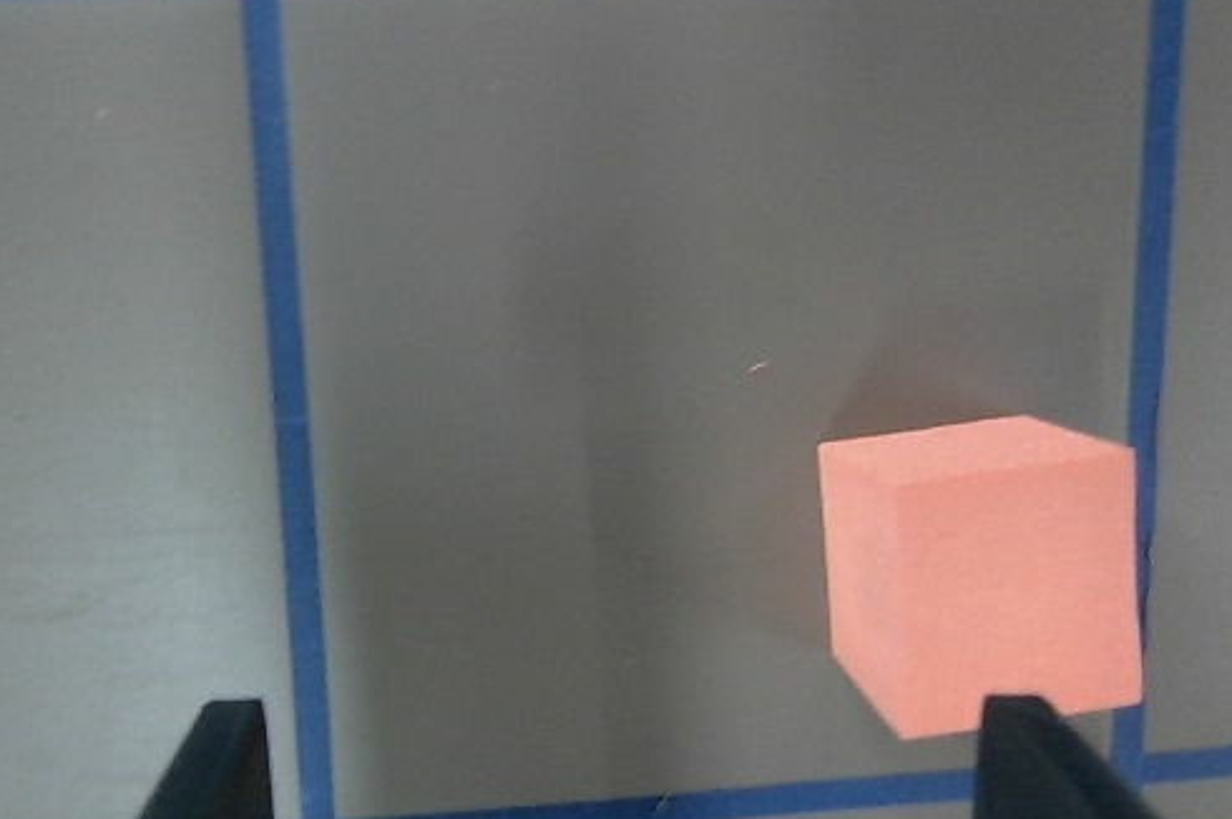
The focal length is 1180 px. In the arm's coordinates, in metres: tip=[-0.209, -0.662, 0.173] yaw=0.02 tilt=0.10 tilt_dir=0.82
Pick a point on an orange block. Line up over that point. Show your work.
Orange block: at (976, 536)
Going straight down, the gripper lands at: (548, 498)
Offset right in the picture ≈ 0.098 m
Offset up in the picture ≈ -0.001 m
Picture right, in the arm's axes = (cos(yaw), sin(yaw)) = (cos(0.02), sin(0.02)) = (1.000, 0.020)
Picture up, in the arm's axes = (-sin(yaw), cos(yaw)) = (-0.020, 1.000)
Move = offset right × picture right + offset up × picture up = 0.098 × (1.000, 0.020) + (-0.001) × (-0.020, 1.000) = (0.098, 0.001) m
Target = tip + move = (-0.209, -0.662) + (0.098, 0.001) = (-0.111, -0.661) m
Length of the move = √(0.098² + 0.001²) = 0.098 m
Lined up already (within 0.02 m)? 0.098 ≥ 0.02, so no
